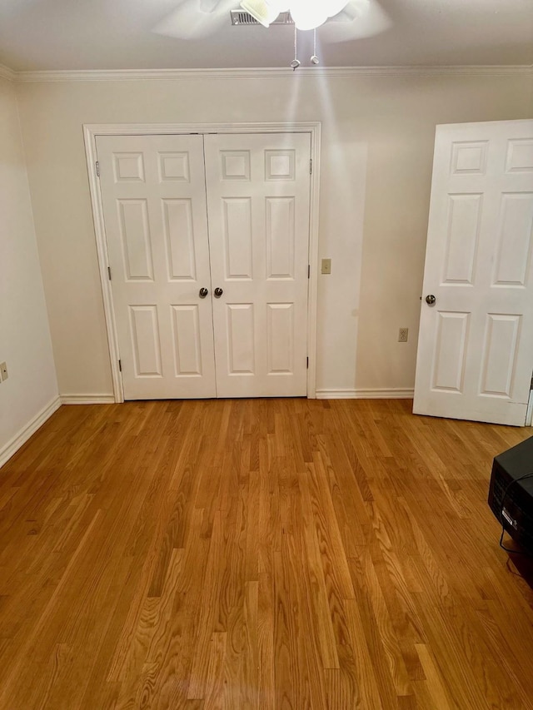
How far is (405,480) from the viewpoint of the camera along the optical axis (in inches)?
99.6

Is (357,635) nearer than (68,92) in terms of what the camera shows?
Yes

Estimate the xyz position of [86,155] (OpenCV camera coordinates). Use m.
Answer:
(-1.25, -1.39, 3.09)

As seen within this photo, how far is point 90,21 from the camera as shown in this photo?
2158mm

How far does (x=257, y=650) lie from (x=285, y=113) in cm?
309

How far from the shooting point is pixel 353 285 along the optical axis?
339cm

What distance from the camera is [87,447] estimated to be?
2953mm

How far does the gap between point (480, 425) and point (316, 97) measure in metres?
2.55

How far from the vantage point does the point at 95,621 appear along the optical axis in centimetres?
169

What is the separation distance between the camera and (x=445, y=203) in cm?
294

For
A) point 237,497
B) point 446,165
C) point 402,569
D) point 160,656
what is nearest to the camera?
point 160,656

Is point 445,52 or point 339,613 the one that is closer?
point 339,613

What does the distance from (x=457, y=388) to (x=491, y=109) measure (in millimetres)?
1934

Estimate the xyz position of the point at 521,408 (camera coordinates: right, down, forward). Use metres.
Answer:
(1.78, 0.37, 3.10)

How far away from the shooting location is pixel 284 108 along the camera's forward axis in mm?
3045

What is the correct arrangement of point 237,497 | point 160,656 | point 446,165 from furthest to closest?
point 446,165 → point 237,497 → point 160,656

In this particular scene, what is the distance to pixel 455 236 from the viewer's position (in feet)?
9.77

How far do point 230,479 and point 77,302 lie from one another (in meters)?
1.87

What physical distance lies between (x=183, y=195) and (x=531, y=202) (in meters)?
2.31

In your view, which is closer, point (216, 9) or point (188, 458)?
point (216, 9)

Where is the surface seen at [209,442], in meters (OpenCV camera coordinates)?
(-0.38, 0.59, 2.98)

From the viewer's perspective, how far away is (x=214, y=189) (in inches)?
125

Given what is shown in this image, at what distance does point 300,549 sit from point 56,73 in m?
3.26
